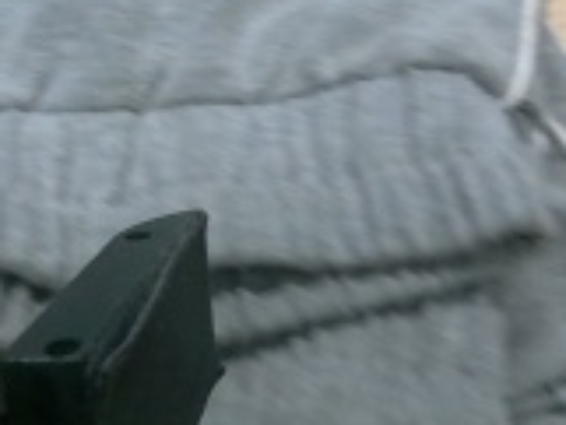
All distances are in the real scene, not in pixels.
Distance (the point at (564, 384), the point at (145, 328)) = 11.1 cm
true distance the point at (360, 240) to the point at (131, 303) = 6.6 cm
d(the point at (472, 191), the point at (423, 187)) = 1.1 cm
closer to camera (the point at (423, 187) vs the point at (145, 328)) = the point at (145, 328)
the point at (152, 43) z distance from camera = 16.7 cm
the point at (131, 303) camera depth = 7.9 cm
